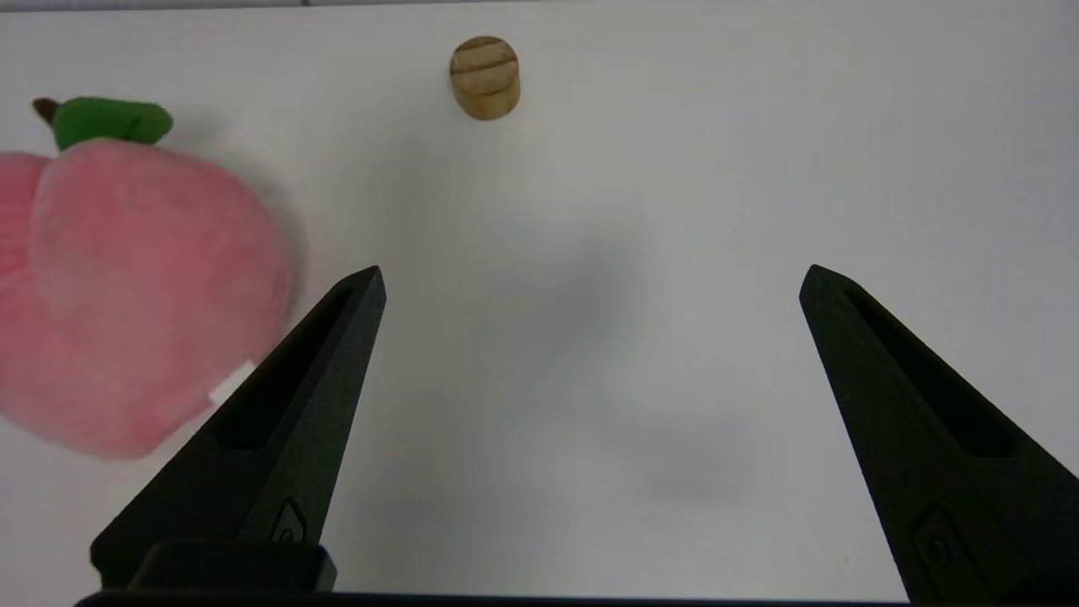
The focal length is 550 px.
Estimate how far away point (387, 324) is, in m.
0.259
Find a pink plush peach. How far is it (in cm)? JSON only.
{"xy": [147, 271], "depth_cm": 18.2}
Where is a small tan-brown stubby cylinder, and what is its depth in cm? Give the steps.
Location: (485, 77)
Edges: (451, 80), (519, 75)
Apparent span = √((519 − 451)² + (80 − 75)²) = 68 px
Physical span ≈ 3.2 cm
Distance = focal length × physical span / apparent span = 550 × 3.2 / 68 = 25.9 cm
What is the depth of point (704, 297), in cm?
25.8
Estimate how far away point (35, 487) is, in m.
0.247
